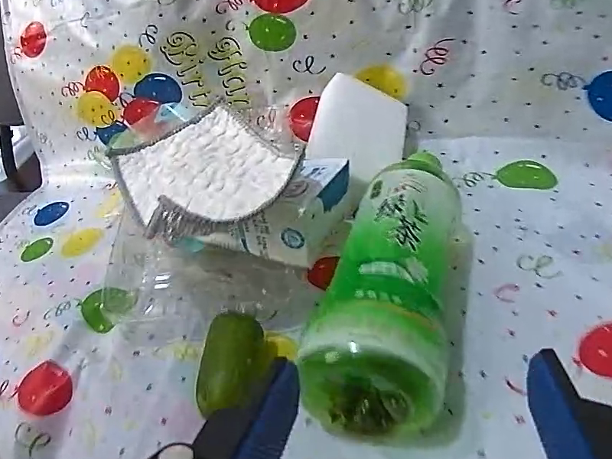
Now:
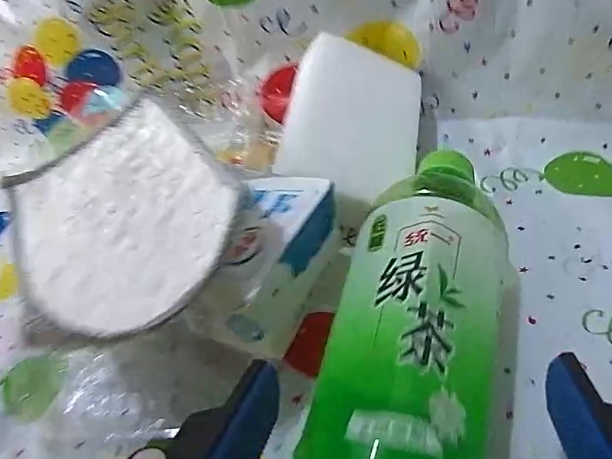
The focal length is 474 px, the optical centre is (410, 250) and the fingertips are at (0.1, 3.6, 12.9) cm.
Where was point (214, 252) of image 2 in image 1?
[277, 190]
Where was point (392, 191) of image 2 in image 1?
[384, 170]
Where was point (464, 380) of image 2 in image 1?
[428, 259]
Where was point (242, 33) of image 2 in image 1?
[278, 71]
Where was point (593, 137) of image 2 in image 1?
[534, 149]
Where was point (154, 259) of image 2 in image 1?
[237, 194]
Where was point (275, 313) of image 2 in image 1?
[311, 230]
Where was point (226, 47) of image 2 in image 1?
[265, 81]
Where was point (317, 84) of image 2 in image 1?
[333, 107]
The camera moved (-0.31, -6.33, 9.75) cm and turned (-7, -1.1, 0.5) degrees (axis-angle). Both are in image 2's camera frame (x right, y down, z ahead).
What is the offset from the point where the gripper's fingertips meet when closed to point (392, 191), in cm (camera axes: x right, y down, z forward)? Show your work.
Same point in image 1: (384, 170)
Lens distortion: small
Corrected for the turn = (384, 170) rotated by (7, 1.1, -0.5) degrees = (392, 109)
Shift in y = 109 - 191 = -82 px
Pixels from centre = 109 - 250 = -141 px
Depth = (focal length * move down - pixels from centre * move ahead) / shift = (474 * (-6.33) - (-141) * 9.75) / (-82) = (-3000.42 - (-1374.75)) / (-82) = -1625.67 / (-82) = 19.8 cm
Right of the camera = (x - centre x) * depth / focal length = (392 - 410) * 19.8 / 474 = -0.8 cm
Down from the camera = (y - centre y) * depth / focal length = (191 - 250) * 19.8 / 474 = -2.5 cm
From the fingertips = (right, down, depth) - fingertips = (-0.8, -2.5, 19.8) - (0.1, 3.6, 12.9) = (-0.9, -6.1, 6.9) cm
Between the fingers? no
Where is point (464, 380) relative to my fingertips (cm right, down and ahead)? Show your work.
Same point in image 1: (428, 259)
Lens distortion: small
Corrected for the turn = (428, 259) rotated by (7, 1.1, -0.5) degrees = (437, 201)
Shift in y = 201 - 380 = -179 px
Pixels from centre = 201 - 250 = -49 px
Depth = (focal length * move down - pixels from centre * move ahead) / shift = (474 * (-6.33) - (-49) * 9.75) / (-179) = (-3000.42 - (-477.75)) / (-179) = -2522.67 / (-179) = 14.1 cm
Right of the camera: about 1.7 cm
Down from the camera: about 4.0 cm
From the fingertips = (right, down, depth) - fingertips = (1.7, 4.0, 14.1) - (0.1, 3.6, 12.9) = (1.6, 0.4, 1.2) cm
Between the fingers? maybe
